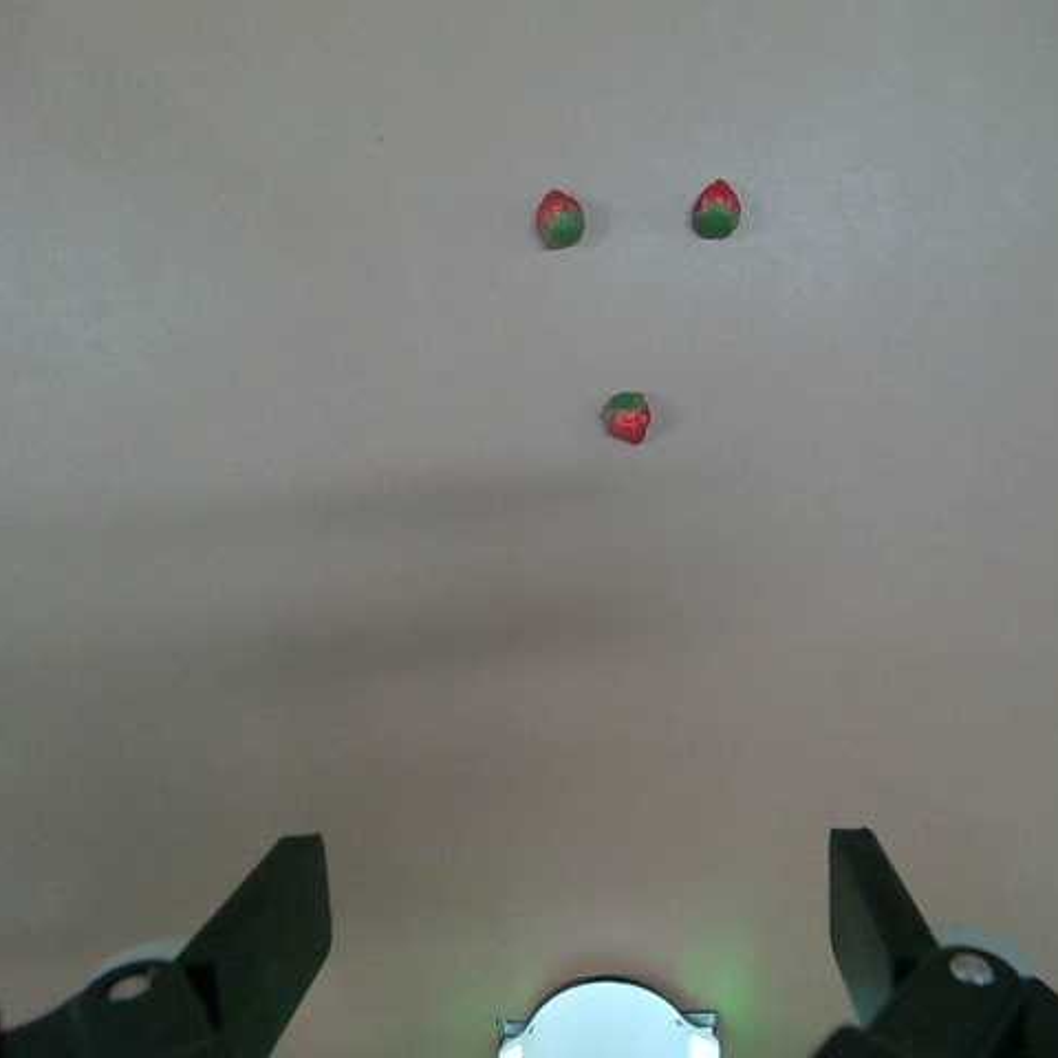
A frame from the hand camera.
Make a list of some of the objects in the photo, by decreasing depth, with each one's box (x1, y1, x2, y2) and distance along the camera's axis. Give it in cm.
1. red strawberry: [602, 392, 652, 445]; 59.3 cm
2. red strawberry: [692, 179, 741, 240]; 55.9 cm
3. red strawberry: [536, 190, 586, 249]; 55.8 cm

